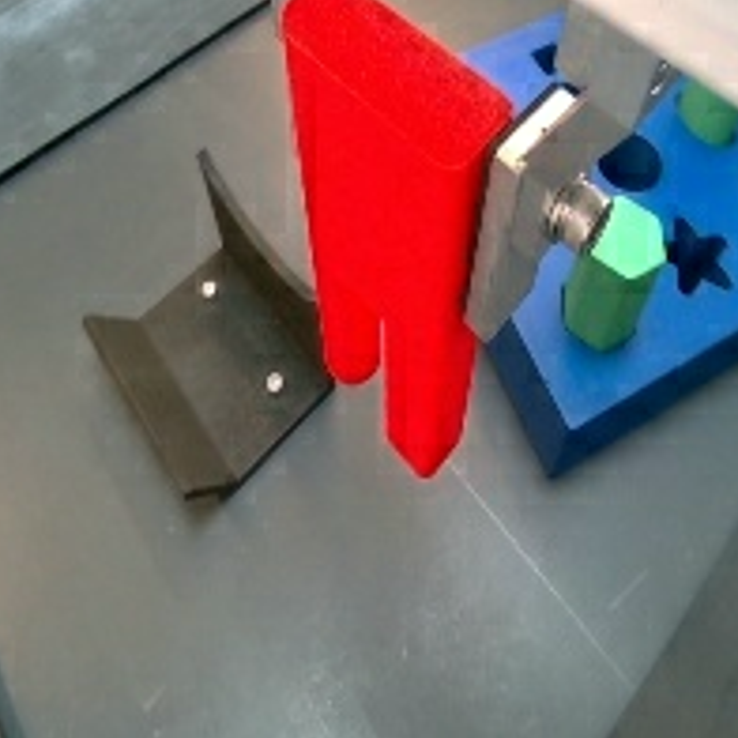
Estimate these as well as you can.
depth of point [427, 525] 343mm
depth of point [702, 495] 344mm
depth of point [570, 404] 314mm
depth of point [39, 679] 317mm
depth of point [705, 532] 336mm
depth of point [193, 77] 505mm
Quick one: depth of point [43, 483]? 361mm
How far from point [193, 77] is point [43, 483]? 288mm
